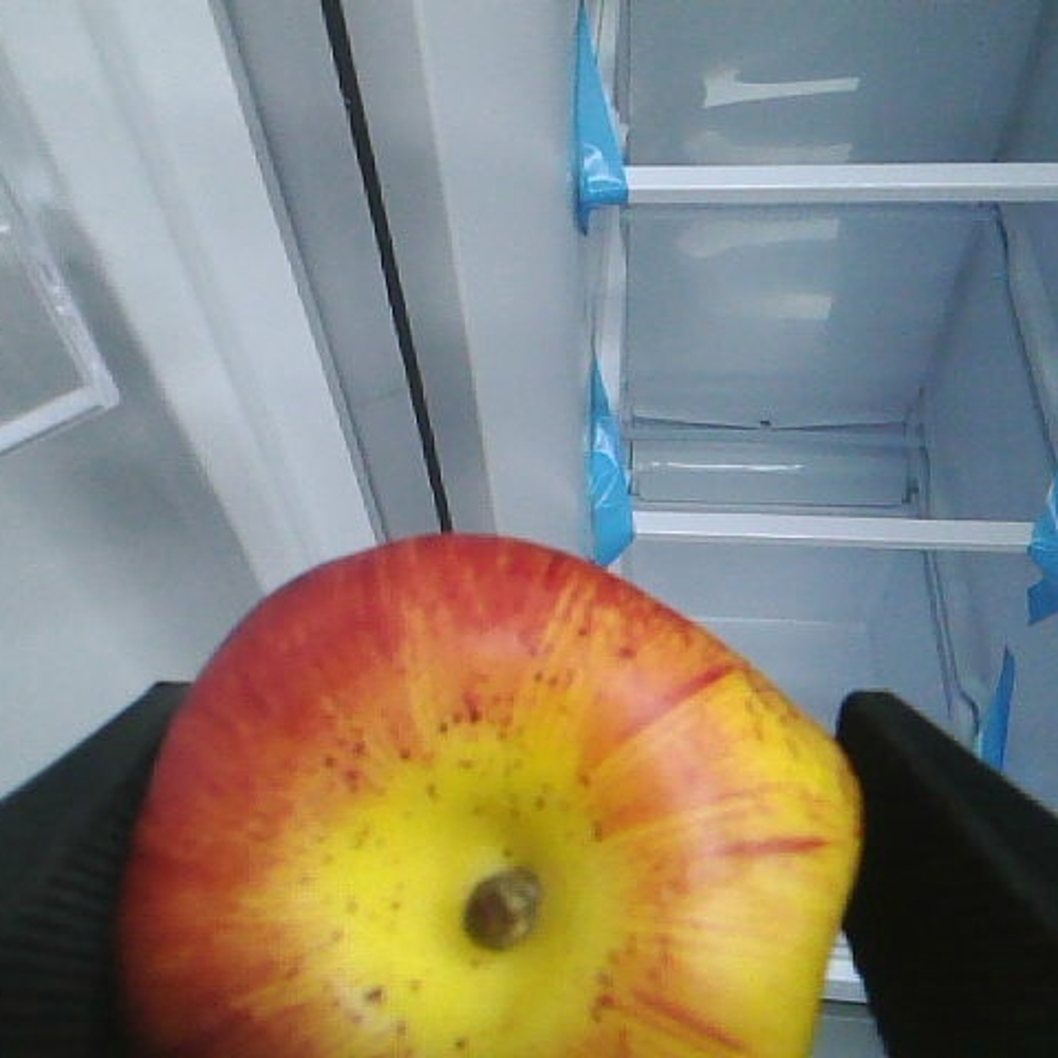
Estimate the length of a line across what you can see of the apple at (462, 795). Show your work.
Real size ≈ 6.3 cm
Edges: (148, 795), (858, 795)
Apparent size = 858 - 148 = 710 px
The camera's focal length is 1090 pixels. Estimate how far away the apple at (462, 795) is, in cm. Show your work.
Depth = focal length · real size / apparent size = 1090 · 6.3 / 710 = 9.7 cm
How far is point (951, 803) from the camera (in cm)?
9.2
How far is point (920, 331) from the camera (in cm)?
97.9
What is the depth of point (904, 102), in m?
0.822
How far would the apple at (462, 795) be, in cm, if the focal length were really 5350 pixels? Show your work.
Depth = focal length · real size / apparent size = 5350 · 6.3 / 710 = 47.5 cm
